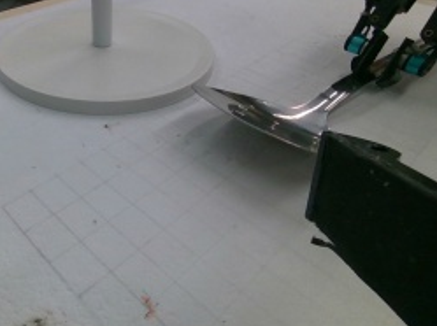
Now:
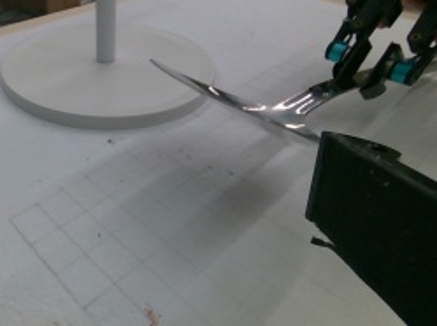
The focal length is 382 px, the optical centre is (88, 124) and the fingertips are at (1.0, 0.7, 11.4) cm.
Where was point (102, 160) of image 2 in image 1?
[98, 145]
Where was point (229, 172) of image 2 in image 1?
[227, 157]
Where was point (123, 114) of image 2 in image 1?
[120, 99]
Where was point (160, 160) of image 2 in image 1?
[158, 145]
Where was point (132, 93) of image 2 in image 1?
[129, 78]
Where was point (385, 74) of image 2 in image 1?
[400, 66]
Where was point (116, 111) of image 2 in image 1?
[113, 96]
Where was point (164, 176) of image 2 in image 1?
[161, 161]
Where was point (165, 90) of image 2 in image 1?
[164, 74]
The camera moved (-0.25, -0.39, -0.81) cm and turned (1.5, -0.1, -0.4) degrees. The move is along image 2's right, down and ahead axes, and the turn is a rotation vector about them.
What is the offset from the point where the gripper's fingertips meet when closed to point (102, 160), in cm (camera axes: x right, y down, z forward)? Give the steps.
In image 1: (98, 145)
Lens distortion: small
Corrected for the turn = (98, 145) rotated by (-1.5, 0.1, 0.4) degrees = (99, 155)
Disparity in y = 155 - 160 = -5 px, too small to triangulate
Depth by eye ≈ 27.3 cm
Right of the camera = (x - centre x) · depth / focal length = (102 - 88) · 27.3 / 382 = 1.0 cm
Down from the camera = (y - centre y) · depth / focal length = (160 - 124) · 27.3 / 382 = 2.6 cm
From the fingertips = (right, down, depth) - fingertips = (1.0, 2.6, 27.3) - (1.0, 0.7, 11.4) = (0.0, 1.9, 15.9) cm
If I closed now, would that point be between the fingertips? no
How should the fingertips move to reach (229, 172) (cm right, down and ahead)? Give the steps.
In image 1: (227, 157)
Lens distortion: small
Corrected for the turn = (227, 157) rotated by (-1.5, 0.1, 0.4) degrees = (228, 168)
Disparity in y = 168 - 172 = -4 px, too small to triangulate
Depth by eye ≈ 26.1 cm
Right of the camera = (x - centre x) · depth / focal length = (229 - 88) · 26.1 / 382 = 9.6 cm
Down from the camera = (y - centre y) · depth / focal length = (172 - 124) · 26.1 / 382 = 3.3 cm
From the fingertips = (right, down, depth) - fingertips = (9.6, 3.3, 26.1) - (1.0, 0.7, 11.4) = (8.6, 2.6, 14.7) cm
If I closed now, would that point be between the fingertips? no
